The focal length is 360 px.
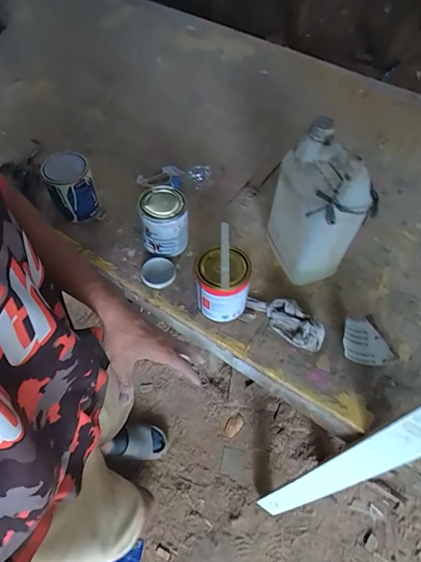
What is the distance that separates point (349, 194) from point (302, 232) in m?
0.120

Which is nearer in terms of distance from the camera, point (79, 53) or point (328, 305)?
point (328, 305)

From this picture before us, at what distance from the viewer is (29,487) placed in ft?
1.288

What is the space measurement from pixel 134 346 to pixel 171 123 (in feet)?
3.048

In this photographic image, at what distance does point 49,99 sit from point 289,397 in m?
1.301

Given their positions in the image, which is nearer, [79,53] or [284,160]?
[284,160]

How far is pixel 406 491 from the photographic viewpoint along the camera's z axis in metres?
1.274

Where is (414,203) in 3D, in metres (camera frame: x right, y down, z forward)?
(0.561, -0.214, 0.995)

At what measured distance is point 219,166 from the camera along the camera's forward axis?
41.11 inches

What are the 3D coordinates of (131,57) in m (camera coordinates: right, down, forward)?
(-0.298, -0.843, 1.362)

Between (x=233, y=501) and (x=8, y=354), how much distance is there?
1259 mm

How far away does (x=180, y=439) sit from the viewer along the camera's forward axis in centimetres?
142.0

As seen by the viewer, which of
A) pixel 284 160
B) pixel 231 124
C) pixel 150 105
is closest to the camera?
pixel 284 160

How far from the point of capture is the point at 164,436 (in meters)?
1.395

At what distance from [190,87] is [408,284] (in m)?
0.937

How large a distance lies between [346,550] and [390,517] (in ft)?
0.629

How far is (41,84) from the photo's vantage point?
4.341ft

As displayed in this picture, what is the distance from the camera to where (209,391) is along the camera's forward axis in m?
1.482

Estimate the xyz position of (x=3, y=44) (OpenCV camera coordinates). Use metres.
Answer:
(-0.838, -0.958, 1.464)

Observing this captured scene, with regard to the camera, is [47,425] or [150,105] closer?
[47,425]

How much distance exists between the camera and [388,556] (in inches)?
46.63

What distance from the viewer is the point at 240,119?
3.910 ft

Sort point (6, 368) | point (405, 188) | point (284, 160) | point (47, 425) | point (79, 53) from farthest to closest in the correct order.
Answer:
point (79, 53) > point (405, 188) > point (284, 160) > point (47, 425) > point (6, 368)
